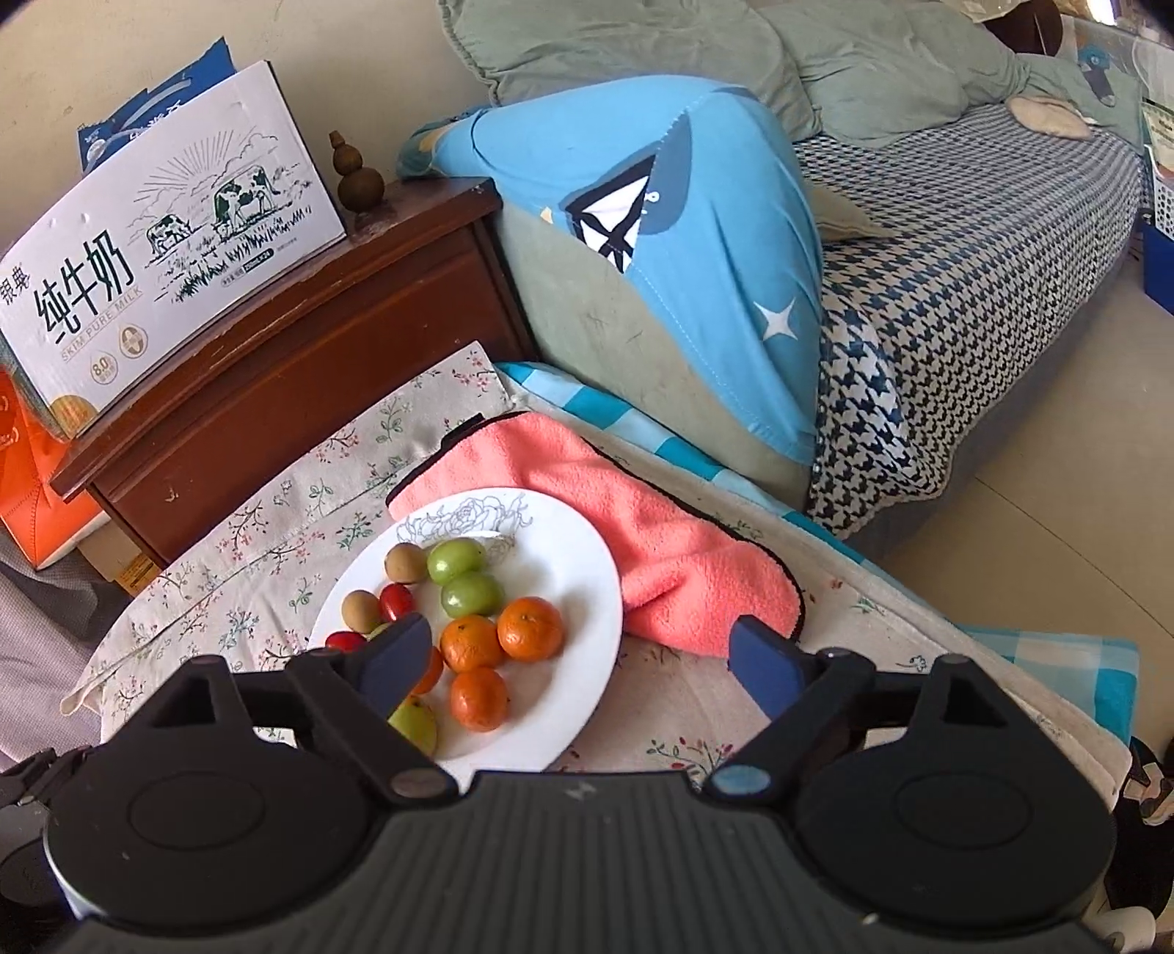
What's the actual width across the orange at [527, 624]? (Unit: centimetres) The orange at [527, 624] has a width of 3.3 centimetres.
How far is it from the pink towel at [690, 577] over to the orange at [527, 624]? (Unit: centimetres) The direct distance between the pink towel at [690, 577] and the orange at [527, 624] works out to 8.1 centimetres.
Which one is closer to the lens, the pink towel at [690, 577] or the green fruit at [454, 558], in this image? For the pink towel at [690, 577] versus the green fruit at [454, 558], closer to the camera is the pink towel.
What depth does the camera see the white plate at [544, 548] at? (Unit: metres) The white plate at [544, 548] is at a depth of 0.314 metres.
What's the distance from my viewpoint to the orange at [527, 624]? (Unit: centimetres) Looking through the camera, the orange at [527, 624] is about 25.9 centimetres away.
